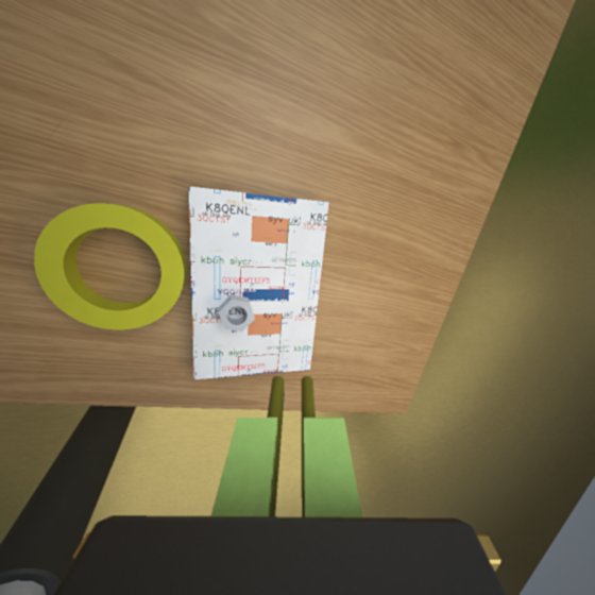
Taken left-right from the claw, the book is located 38 mm left.
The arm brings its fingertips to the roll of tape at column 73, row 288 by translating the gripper 198 mm left, 11 mm up and 110 mm forward.
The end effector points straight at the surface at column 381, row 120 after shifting 93 mm right and 160 mm up.
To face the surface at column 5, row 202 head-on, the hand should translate 244 mm left and 82 mm up.
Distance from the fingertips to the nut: 154 mm.
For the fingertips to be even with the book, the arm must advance 159 mm.
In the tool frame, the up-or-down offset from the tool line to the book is 13 mm up.
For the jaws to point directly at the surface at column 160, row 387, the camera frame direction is down.
